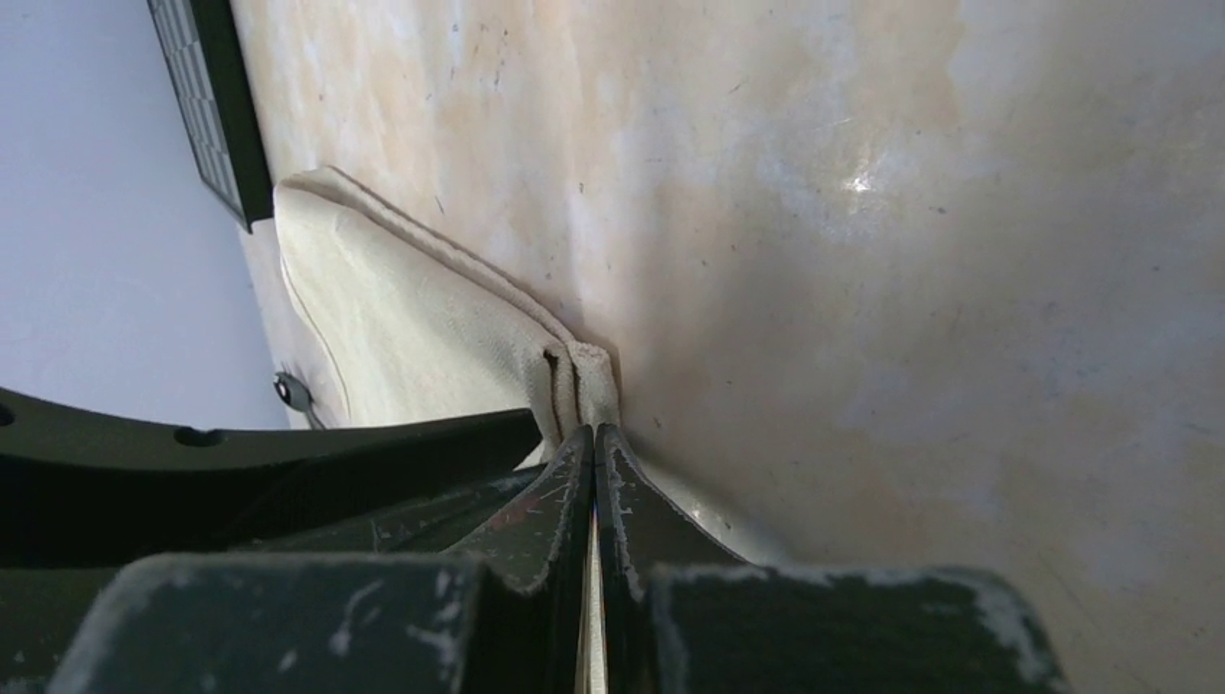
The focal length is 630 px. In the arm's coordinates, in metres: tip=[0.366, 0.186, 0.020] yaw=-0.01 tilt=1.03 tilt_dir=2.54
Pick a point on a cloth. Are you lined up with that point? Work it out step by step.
Cloth: at (444, 346)
Spot straight below the gripper: (596, 437)
Offset right in the picture ≈ -0.086 m
Offset up in the picture ≈ -0.003 m
Picture right, in the arm's axes = (cos(yaw), sin(yaw)) = (cos(-0.01), sin(-0.01)) = (1.000, -0.010)
Picture up, in the arm's axes = (-sin(yaw), cos(yaw)) = (0.010, 1.000)
Move = offset right × picture right + offset up × picture up = -0.086 × (1.000, -0.010) + (-0.003) × (0.010, 1.000) = (-0.086, -0.002) m
Target = tip + move = (0.366, 0.186) + (-0.086, -0.002) = (0.280, 0.184) m
Distance to move = √((-0.086)² + (-0.002)²) = 0.086 m
Lined up (within 0.02 m)? 0.086 ≥ 0.02, so no
